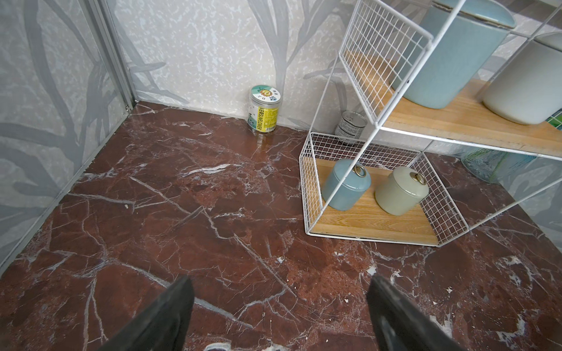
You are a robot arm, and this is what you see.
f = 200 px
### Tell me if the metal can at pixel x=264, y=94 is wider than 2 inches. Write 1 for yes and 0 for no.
1

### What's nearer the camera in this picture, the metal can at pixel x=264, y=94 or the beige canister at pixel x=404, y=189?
Comparing the metal can at pixel x=264, y=94 and the beige canister at pixel x=404, y=189, the smaller distance from the camera belongs to the beige canister.

